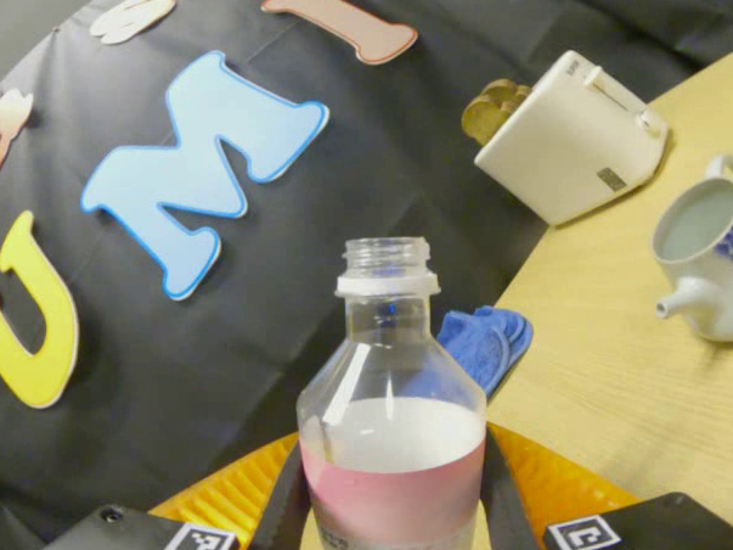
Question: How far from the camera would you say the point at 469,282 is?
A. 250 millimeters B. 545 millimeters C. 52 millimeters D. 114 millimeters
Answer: B

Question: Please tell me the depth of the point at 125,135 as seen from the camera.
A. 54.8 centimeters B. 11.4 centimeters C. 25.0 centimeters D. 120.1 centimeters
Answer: A

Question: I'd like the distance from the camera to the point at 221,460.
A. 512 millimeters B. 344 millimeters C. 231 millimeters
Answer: A

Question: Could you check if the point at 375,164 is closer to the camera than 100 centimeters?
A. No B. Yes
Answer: B

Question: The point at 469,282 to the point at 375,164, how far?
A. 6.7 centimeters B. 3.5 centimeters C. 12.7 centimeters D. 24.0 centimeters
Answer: D

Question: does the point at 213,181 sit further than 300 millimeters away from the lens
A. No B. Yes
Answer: B

